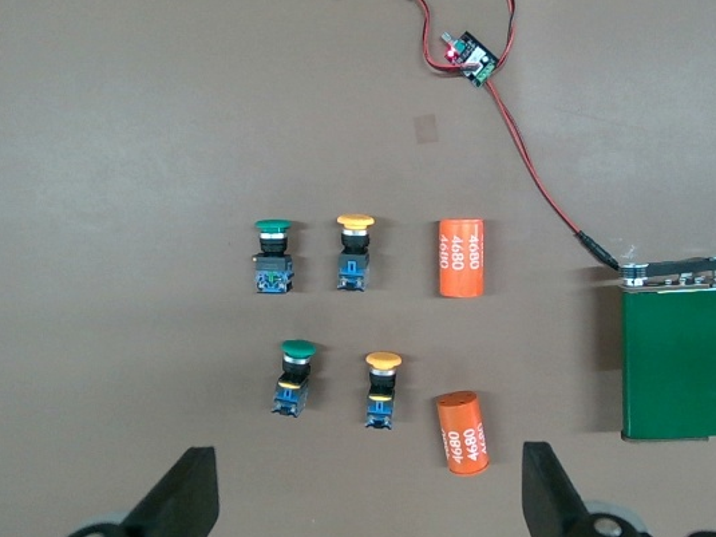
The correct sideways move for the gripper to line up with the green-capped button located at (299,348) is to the left.
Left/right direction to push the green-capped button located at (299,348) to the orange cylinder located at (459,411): right.
